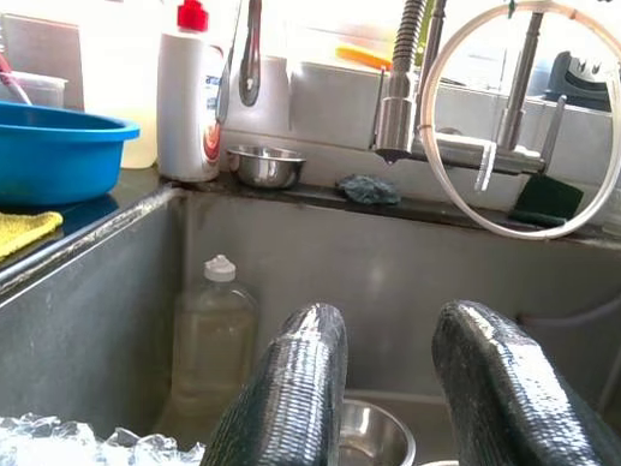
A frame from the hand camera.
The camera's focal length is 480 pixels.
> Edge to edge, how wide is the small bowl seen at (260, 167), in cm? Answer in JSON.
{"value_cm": 7.3}
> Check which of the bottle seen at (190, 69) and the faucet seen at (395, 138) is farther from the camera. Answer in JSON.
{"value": "bottle"}
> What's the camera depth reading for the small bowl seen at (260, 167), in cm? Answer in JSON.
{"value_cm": 49.1}
